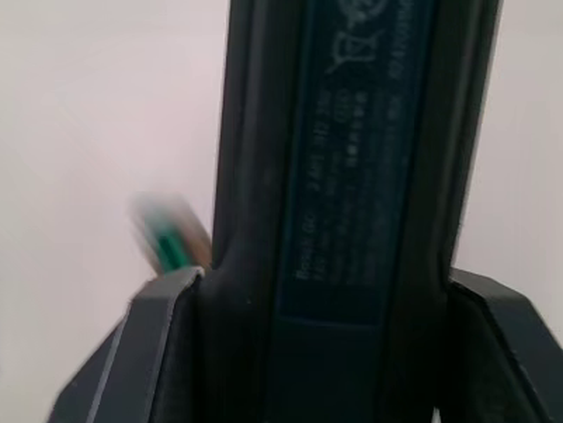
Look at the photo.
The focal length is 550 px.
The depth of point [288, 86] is 2.5 in.
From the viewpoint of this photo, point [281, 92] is 2.5 in away.
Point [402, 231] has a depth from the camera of 2.6 in.
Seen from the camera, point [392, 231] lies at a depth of 2.6 in.
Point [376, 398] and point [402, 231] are 0.9 in apart.
